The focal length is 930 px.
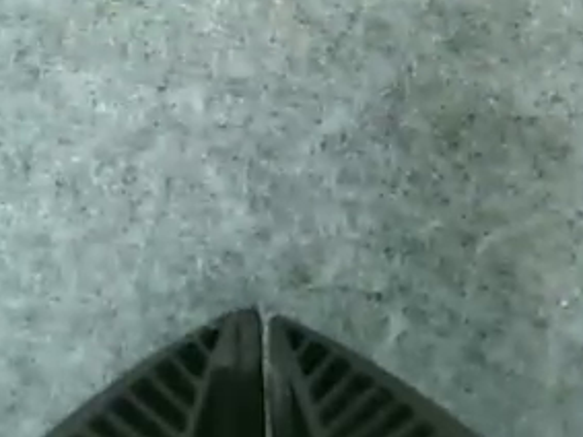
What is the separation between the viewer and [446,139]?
0.17 meters

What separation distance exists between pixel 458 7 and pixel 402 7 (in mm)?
11

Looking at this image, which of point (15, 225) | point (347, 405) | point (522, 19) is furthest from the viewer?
point (522, 19)

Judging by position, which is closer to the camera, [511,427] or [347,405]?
[347,405]

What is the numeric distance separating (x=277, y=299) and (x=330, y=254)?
0.040 feet

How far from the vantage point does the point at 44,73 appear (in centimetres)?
15.8

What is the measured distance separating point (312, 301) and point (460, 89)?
0.05 metres

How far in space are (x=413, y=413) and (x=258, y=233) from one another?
6.0 cm

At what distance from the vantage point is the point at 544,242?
0.17m

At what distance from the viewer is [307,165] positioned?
0.16 m

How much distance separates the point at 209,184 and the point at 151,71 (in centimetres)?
2.2

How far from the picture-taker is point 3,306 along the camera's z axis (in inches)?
5.88

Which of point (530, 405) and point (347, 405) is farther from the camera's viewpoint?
point (530, 405)

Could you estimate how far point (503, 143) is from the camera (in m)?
0.17

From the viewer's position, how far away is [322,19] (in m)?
0.17

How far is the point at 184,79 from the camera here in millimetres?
162

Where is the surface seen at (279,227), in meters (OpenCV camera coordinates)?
(-0.002, 0.002, 0.160)

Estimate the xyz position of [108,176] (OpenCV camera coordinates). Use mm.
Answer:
(-31, -7, 156)

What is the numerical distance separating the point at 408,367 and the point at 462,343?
0.01 metres

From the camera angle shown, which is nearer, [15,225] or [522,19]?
[15,225]

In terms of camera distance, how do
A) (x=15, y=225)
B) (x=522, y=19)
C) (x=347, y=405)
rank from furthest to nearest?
(x=522, y=19) > (x=15, y=225) > (x=347, y=405)

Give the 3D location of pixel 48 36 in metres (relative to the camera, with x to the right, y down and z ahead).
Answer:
(-0.042, -0.031, 0.159)

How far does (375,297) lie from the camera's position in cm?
16.0
